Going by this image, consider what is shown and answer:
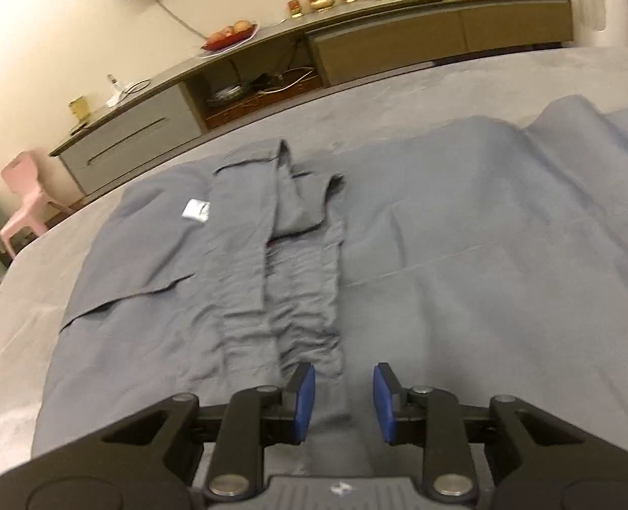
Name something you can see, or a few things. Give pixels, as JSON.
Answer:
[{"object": "grey trousers", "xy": [284, 267]}]

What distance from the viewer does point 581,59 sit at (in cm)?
38.2

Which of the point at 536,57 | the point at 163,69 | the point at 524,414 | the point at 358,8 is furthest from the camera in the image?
the point at 163,69

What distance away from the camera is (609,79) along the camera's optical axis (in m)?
0.324

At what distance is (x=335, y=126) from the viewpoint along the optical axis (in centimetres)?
37.2

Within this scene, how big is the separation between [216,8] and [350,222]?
1.599m

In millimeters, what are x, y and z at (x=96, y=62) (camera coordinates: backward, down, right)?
(-1368, -907, -1015)

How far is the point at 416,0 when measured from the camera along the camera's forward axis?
115.5cm

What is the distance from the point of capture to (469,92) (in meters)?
0.361

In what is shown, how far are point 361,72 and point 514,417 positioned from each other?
143.3 centimetres

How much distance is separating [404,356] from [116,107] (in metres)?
1.529

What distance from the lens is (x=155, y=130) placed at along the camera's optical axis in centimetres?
134.3

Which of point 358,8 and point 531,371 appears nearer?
point 531,371

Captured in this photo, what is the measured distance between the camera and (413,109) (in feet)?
1.179

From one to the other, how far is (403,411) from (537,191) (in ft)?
0.585

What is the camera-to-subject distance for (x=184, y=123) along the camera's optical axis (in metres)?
1.349

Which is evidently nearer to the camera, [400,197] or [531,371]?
[531,371]

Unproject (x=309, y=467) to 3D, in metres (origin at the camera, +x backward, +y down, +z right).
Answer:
(-0.126, 0.079, -0.003)
